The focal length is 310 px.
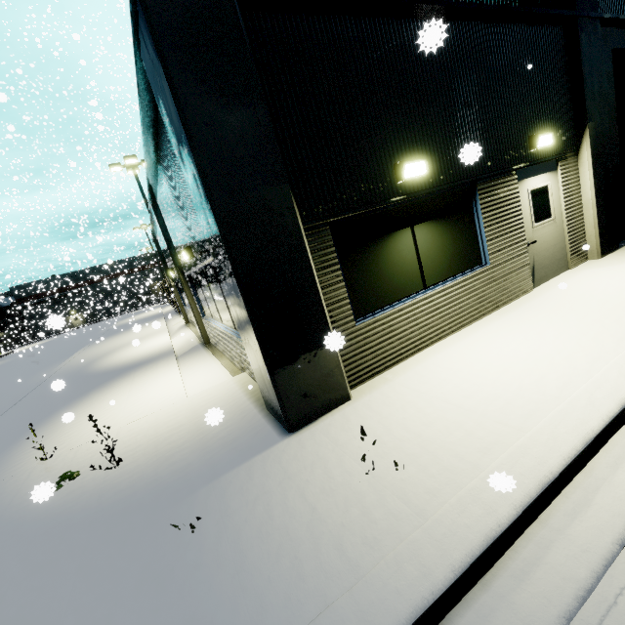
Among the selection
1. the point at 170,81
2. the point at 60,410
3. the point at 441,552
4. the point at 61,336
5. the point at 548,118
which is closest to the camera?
the point at 441,552

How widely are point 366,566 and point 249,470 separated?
1.72 meters

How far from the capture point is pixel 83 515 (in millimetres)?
3543

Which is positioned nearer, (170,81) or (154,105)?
(170,81)

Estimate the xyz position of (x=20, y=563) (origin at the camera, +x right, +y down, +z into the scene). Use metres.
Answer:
(-2.88, 2.49, 3.09)

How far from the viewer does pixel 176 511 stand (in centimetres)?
317

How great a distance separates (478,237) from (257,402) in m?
4.86

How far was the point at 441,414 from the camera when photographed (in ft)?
11.2

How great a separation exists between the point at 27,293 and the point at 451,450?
8200 centimetres

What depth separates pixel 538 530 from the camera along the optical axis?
2.19 meters

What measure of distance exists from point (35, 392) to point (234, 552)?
42.2ft

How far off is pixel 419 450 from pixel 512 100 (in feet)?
21.2

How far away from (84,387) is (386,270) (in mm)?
10083

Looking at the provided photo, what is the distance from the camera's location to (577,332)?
426 cm

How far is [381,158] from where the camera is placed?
4520 mm

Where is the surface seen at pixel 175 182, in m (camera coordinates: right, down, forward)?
(-2.62, -2.49, 5.96)

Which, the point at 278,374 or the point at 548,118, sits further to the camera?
the point at 548,118

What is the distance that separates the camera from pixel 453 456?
9.19 ft

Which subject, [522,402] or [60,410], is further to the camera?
[60,410]

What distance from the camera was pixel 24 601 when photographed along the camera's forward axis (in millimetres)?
2639

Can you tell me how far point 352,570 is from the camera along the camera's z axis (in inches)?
83.0

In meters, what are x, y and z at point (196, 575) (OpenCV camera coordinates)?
(-0.89, 2.03, 2.41)

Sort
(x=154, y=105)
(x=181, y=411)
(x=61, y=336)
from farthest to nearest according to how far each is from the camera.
(x=61, y=336), (x=181, y=411), (x=154, y=105)
